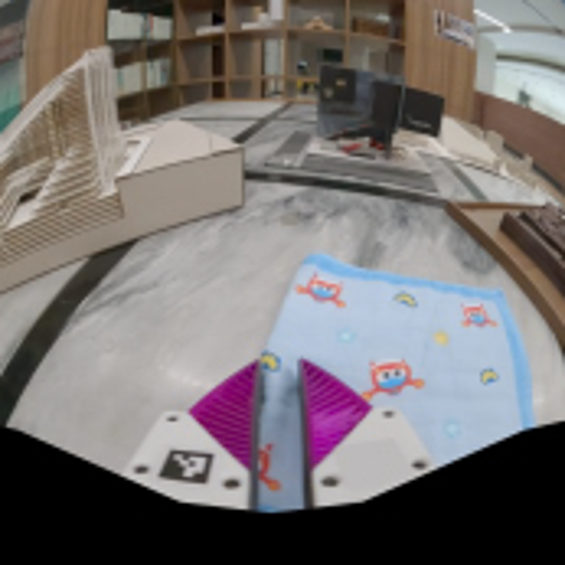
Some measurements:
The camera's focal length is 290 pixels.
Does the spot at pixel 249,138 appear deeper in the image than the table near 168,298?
Yes.
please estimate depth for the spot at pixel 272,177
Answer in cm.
48.5
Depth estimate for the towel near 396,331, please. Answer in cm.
23.4
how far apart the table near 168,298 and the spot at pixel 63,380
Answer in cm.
13.3
